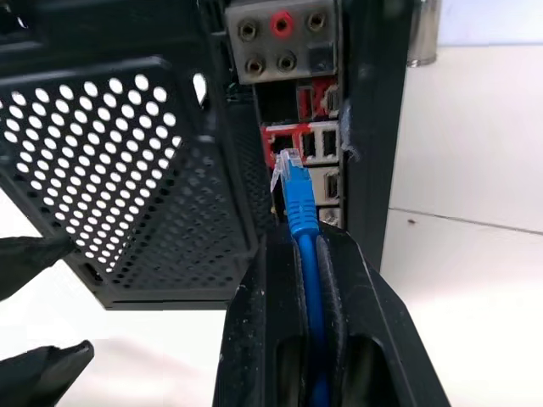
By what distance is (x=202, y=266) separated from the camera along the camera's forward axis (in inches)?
7.85

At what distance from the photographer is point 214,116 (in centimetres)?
13.5

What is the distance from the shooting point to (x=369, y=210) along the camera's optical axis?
163 mm

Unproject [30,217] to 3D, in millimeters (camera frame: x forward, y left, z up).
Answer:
(179, 127, -7)

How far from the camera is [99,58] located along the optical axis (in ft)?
0.401

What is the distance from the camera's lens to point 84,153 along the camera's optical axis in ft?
0.492

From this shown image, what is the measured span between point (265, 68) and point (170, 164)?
0.061 m

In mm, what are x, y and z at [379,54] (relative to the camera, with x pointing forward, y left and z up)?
(116, -39, 52)

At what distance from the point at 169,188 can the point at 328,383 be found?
0.122 m

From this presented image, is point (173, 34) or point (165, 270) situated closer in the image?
point (173, 34)

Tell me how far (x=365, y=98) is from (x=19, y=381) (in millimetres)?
146

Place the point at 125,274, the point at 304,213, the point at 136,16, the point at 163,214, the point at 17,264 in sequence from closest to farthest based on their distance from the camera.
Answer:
the point at 304,213 < the point at 136,16 < the point at 17,264 < the point at 163,214 < the point at 125,274

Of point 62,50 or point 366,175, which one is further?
point 366,175

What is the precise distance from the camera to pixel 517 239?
23.6 centimetres

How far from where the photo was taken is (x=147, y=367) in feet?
0.673

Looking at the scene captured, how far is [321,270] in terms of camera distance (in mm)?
71

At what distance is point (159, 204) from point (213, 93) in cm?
6.6

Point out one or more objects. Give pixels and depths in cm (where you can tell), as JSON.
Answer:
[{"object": "port", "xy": [282, 142], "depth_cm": 14.4}, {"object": "blue ethernet cable", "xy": [299, 209]}]
